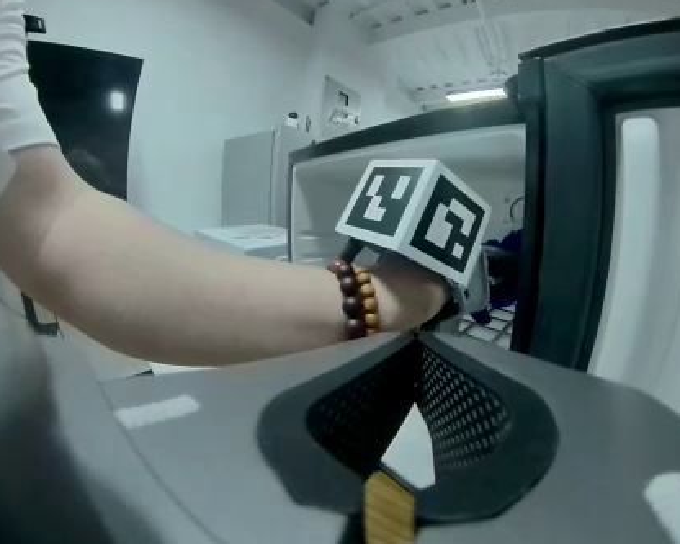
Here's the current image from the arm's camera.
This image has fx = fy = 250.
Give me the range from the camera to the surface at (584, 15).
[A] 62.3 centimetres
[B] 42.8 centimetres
[A]
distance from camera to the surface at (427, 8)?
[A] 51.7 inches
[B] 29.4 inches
[A]
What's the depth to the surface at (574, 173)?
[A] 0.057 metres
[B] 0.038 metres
[A]
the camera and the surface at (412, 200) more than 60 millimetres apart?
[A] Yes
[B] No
[A]
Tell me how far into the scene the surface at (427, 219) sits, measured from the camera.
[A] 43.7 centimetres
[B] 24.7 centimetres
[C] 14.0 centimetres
[C]
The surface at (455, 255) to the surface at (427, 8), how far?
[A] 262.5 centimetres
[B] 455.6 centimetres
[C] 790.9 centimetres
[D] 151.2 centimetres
[A]
